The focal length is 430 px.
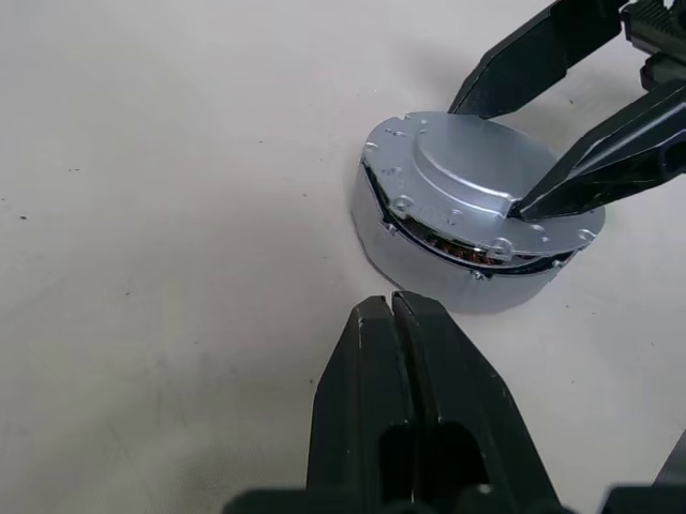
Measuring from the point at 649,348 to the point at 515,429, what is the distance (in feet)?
0.496

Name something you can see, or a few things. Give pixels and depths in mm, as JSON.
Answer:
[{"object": "motor housing", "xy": [429, 263], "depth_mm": 147}]

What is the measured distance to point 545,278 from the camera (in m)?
0.150

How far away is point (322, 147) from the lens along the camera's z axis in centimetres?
20.4

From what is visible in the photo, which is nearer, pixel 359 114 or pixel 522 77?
pixel 522 77

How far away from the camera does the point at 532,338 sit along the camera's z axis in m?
0.165

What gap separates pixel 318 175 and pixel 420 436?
14.9 centimetres

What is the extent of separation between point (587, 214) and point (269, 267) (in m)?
0.117

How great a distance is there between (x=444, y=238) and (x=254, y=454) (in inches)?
3.48

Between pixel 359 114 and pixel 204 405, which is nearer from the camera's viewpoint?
pixel 204 405

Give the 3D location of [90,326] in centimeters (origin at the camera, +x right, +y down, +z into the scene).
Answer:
(-8.1, 2.1, 13.4)

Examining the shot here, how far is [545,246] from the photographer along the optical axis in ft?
0.454

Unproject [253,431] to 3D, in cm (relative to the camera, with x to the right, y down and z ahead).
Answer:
(-2.7, 5.0, 12.5)

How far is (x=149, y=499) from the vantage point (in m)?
0.111

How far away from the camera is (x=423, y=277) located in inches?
6.04

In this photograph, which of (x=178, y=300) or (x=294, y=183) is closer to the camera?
(x=178, y=300)

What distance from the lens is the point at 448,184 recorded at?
14.9cm

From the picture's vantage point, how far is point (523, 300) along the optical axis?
16.2cm
